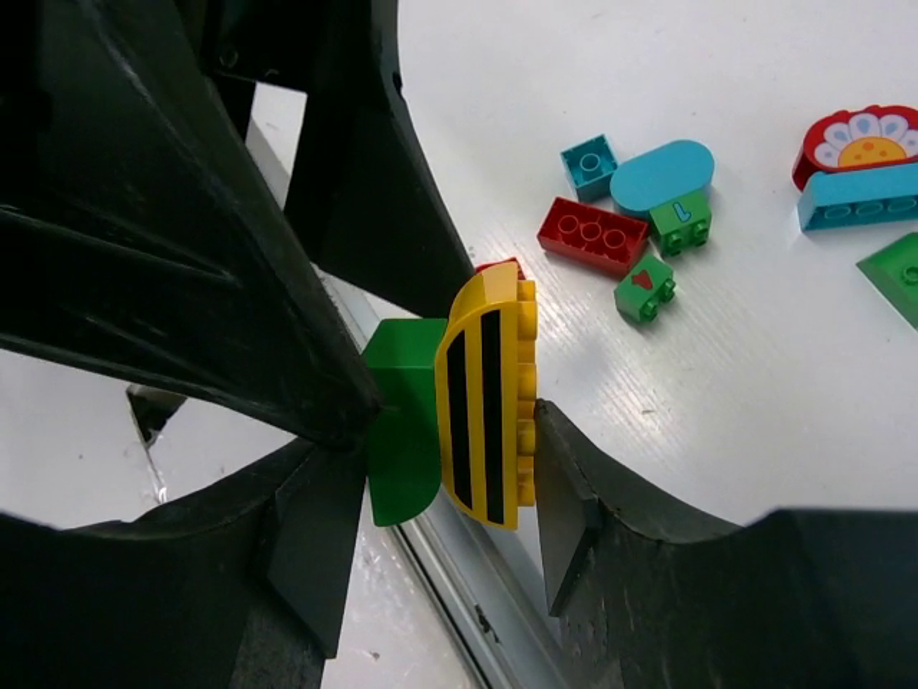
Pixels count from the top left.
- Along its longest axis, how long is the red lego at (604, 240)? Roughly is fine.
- 7 centimetres
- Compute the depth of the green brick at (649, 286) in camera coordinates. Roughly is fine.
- 33 centimetres
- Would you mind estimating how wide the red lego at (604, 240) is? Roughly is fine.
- 3 centimetres
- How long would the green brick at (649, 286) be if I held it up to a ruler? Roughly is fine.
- 4 centimetres
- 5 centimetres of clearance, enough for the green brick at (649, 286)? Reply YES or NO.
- YES
